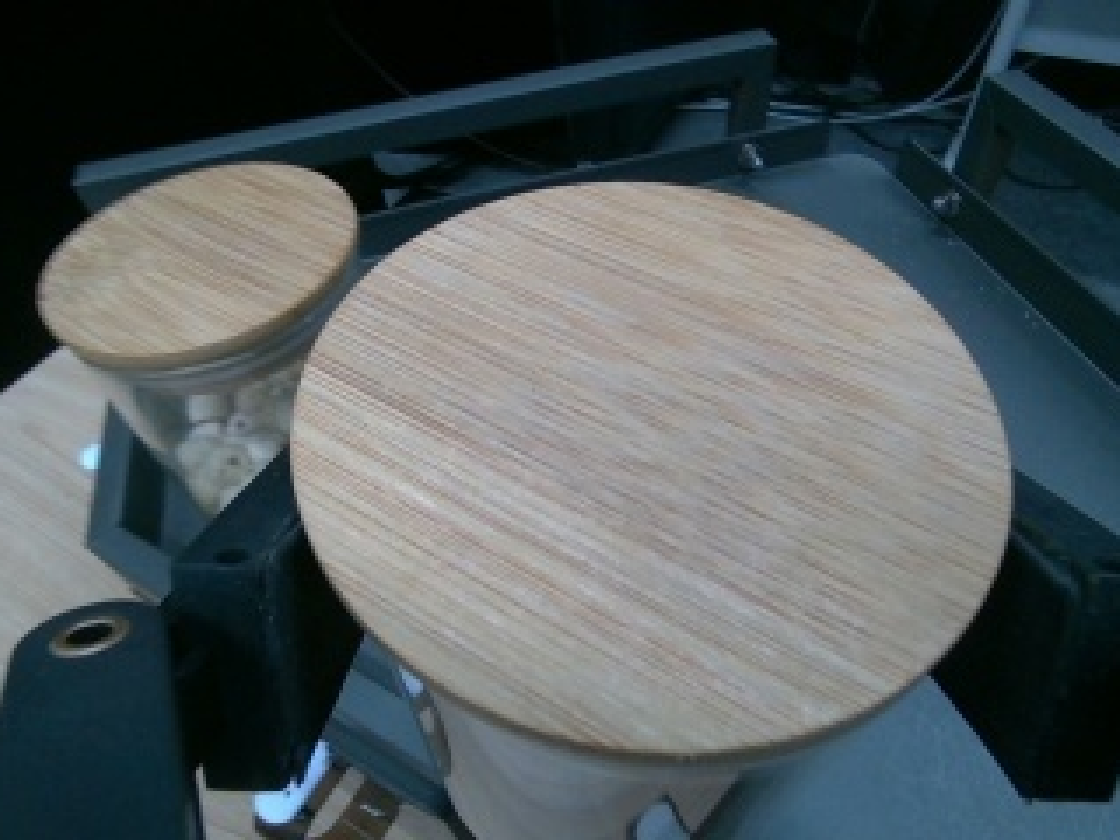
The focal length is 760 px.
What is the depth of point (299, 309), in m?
0.149
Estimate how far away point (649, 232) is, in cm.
8.5
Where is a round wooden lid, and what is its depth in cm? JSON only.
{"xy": [652, 460], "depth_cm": 6.7}
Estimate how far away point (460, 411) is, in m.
0.070
